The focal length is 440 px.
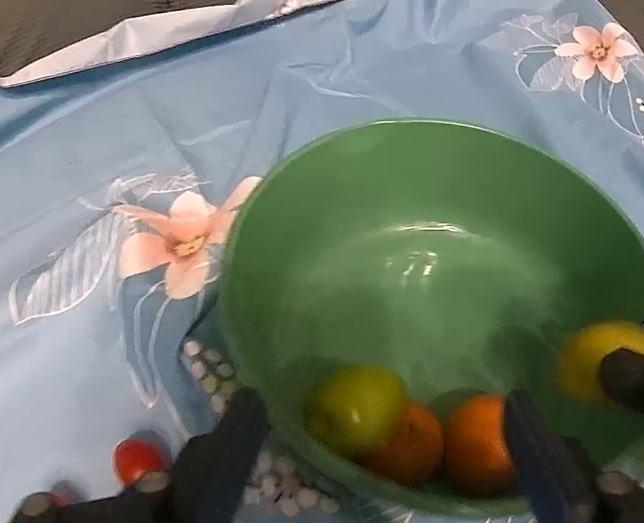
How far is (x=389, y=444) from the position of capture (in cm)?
16.5

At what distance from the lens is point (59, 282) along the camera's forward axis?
22.9cm

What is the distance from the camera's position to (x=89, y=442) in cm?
19.5

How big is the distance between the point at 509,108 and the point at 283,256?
1.122ft

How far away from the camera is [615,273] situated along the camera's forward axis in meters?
0.198

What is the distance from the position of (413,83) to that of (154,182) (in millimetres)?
296

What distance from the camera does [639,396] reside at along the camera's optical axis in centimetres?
10.4

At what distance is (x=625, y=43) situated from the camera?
42.1 cm

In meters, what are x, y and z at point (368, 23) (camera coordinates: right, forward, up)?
(0.046, 0.466, 0.286)

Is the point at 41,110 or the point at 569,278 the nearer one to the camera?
the point at 569,278

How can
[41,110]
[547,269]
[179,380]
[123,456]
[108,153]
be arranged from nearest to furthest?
[123,456] < [179,380] < [547,269] < [108,153] < [41,110]

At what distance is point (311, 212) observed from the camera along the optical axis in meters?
0.238

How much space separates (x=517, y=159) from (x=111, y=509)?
0.254 metres

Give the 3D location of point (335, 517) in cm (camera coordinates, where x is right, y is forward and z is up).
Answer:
(0.2, 14.8, -9.9)

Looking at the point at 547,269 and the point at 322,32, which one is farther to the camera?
the point at 322,32

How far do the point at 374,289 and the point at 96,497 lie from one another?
0.646 feet

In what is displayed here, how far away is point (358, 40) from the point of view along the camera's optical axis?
17.94 inches

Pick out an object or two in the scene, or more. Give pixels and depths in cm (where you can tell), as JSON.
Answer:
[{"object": "blue flowered cloth", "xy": [32, 262]}, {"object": "green apple", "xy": [359, 406], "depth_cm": 16.2}, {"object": "green bowl", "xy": [445, 218], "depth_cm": 27.1}, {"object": "mango", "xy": [589, 360], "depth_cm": 13.2}]
